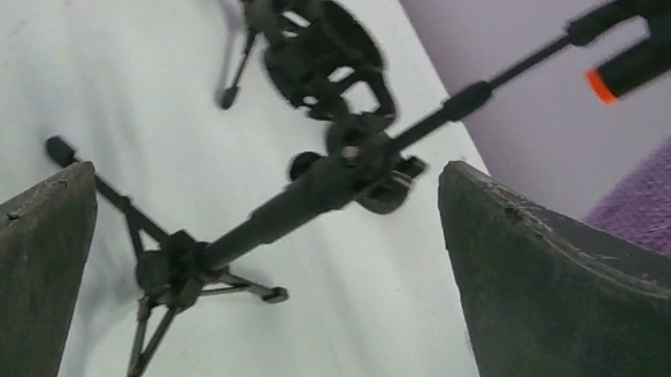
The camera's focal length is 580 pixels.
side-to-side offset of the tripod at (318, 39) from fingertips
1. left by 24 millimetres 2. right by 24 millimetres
2
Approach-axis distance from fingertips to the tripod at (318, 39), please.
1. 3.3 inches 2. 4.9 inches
2
